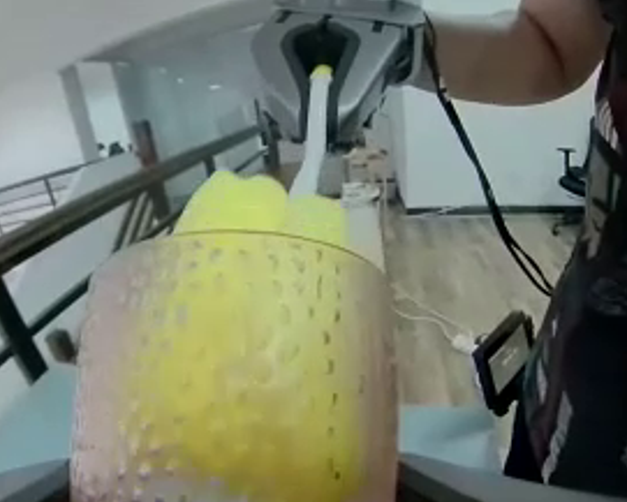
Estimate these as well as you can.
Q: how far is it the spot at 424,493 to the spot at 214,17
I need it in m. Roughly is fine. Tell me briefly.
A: Approximately 4.2 meters.
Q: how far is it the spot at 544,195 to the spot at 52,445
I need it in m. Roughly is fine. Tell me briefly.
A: Approximately 4.2 meters.
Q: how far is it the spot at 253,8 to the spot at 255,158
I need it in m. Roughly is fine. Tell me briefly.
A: Approximately 1.8 meters.
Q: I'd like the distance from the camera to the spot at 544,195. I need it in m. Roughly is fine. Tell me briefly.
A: Roughly 3.4 meters.
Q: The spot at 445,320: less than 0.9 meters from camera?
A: no
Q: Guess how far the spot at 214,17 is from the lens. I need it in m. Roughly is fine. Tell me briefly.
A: Depth: 3.2 meters.
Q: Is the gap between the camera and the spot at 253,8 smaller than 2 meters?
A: no
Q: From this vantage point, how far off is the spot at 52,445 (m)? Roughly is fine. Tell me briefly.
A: Maybe 0.4 meters.
